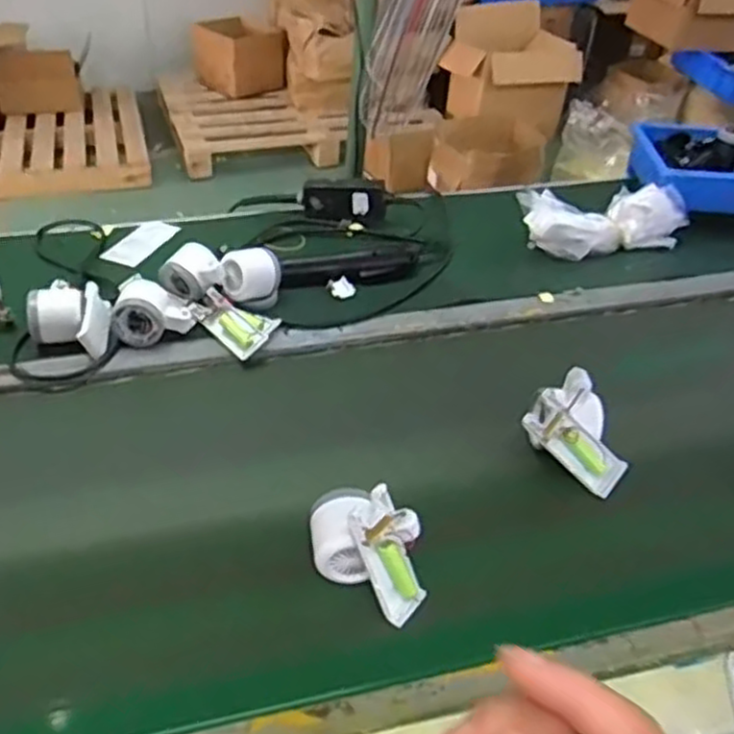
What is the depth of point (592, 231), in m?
0.986
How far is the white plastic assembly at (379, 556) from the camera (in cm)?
57.6
